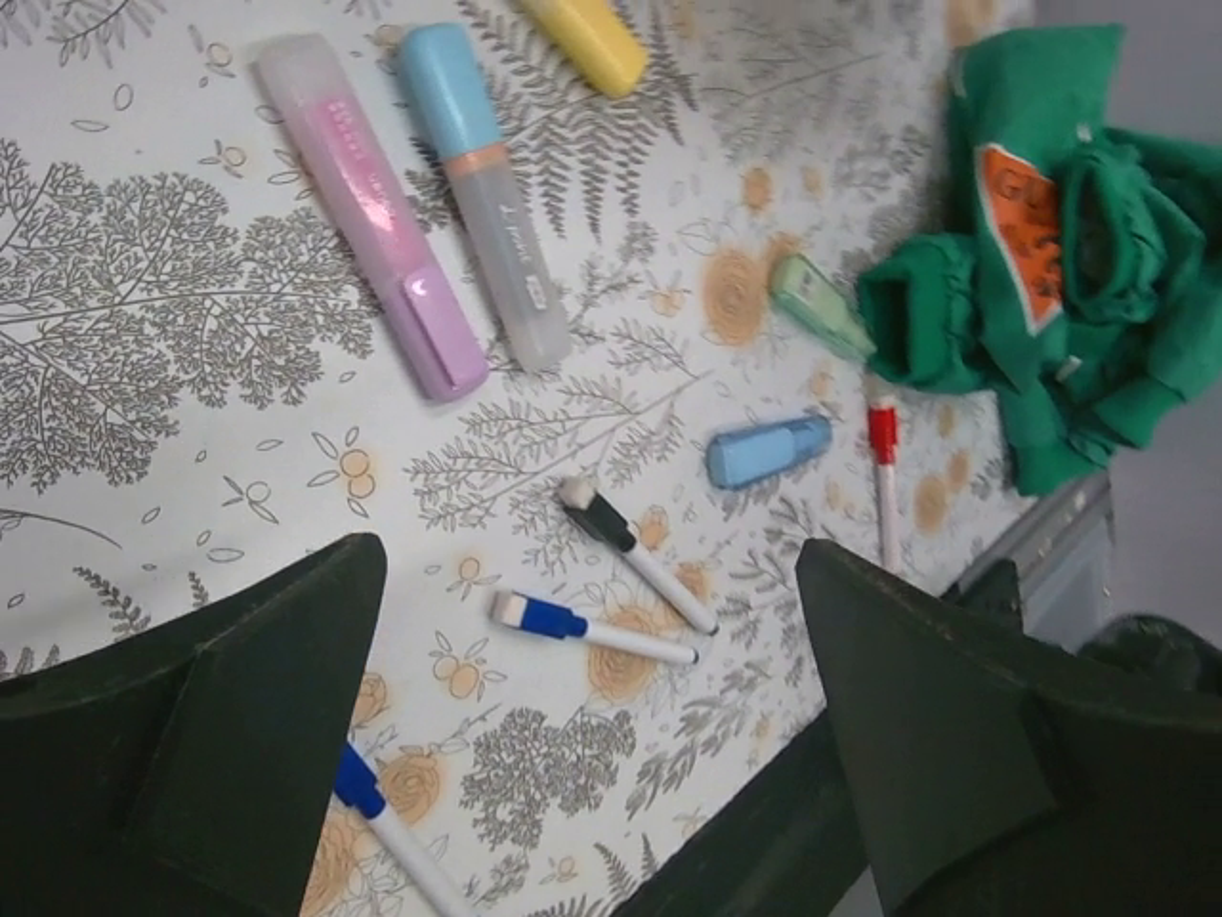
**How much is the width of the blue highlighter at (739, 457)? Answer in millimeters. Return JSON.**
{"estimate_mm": 25}

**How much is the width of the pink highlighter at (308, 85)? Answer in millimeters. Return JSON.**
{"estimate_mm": 22}

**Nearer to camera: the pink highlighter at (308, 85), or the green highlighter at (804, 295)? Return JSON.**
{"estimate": "pink highlighter"}

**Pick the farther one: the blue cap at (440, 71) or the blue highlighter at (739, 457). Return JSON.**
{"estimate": "blue highlighter"}

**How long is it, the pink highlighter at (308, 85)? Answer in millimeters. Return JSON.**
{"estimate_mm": 117}

